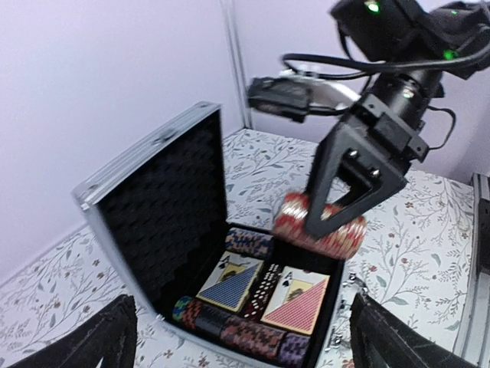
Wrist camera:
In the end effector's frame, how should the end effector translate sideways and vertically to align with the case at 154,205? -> The gripper should go 9.6 cm to the left and 5.3 cm down.
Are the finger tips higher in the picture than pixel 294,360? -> Yes.
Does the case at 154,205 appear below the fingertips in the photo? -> No.
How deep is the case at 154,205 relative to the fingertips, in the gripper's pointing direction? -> It's 16.9 cm.
